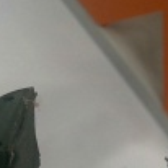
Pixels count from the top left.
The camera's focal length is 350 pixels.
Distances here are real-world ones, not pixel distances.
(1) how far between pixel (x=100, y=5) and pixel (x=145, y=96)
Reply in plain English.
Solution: I'd say 6.5 cm.
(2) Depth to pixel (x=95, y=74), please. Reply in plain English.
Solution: Approximately 23.2 cm.
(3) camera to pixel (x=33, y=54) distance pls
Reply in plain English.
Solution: Roughly 22.9 cm from the viewpoint.
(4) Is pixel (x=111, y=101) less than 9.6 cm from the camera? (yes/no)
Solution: No.
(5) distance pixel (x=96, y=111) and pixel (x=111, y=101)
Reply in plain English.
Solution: My estimate is 1.3 cm.
